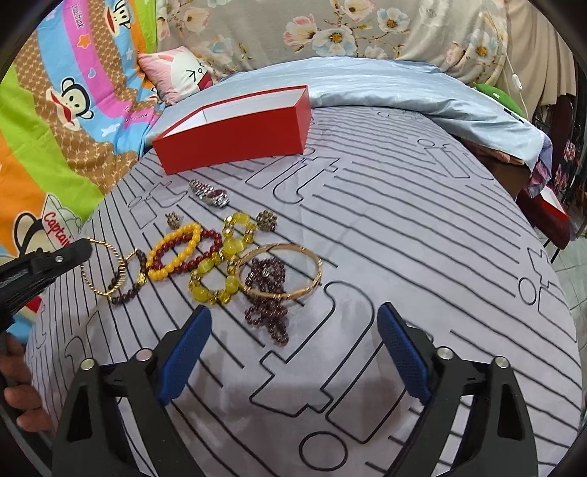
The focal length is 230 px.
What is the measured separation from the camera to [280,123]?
0.824ft

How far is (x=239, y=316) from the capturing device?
14.5 cm

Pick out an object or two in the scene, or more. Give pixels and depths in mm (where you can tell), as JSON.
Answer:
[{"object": "dark bead bracelet", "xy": [128, 283]}, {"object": "striped sheet", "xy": [404, 228], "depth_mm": 171}]

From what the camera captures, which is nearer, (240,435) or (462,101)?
(240,435)

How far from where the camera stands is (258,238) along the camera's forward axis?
0.191m

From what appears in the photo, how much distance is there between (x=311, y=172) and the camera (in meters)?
0.243

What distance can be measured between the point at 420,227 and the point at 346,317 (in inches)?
3.94

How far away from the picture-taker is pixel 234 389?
111mm

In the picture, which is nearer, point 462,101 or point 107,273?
point 107,273

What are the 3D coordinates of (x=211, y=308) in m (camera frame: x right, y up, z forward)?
(-0.060, -0.044, 0.153)

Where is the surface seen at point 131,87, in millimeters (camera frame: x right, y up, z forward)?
(-644, 626, 545)

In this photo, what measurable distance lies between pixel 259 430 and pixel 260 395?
0.87 inches

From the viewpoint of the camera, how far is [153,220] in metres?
0.238

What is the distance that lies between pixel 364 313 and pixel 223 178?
8.98 inches

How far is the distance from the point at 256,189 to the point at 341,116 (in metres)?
0.246

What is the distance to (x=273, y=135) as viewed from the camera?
26.5cm

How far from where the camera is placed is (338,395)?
0.336 ft

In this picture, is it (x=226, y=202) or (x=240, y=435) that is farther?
(x=226, y=202)
